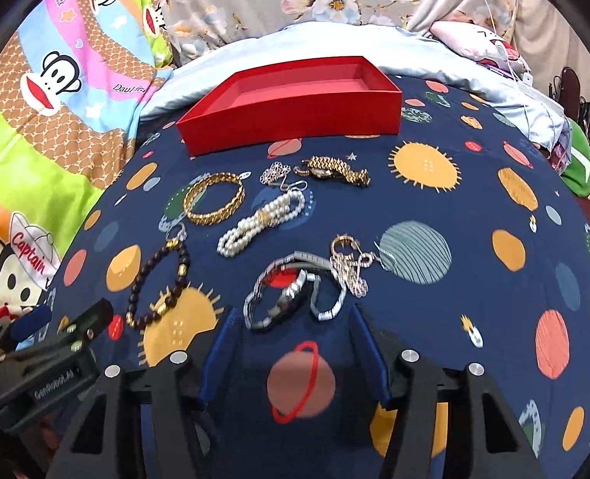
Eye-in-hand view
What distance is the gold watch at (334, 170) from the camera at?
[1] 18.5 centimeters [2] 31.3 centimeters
[1]
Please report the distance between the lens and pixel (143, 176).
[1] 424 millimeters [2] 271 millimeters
[2]
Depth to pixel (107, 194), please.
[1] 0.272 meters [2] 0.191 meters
[1]
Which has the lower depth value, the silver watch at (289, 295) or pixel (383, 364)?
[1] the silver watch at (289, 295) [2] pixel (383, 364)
[2]
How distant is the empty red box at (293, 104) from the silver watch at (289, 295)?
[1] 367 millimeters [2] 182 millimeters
[2]
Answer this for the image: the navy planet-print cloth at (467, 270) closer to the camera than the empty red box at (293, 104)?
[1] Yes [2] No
[1]
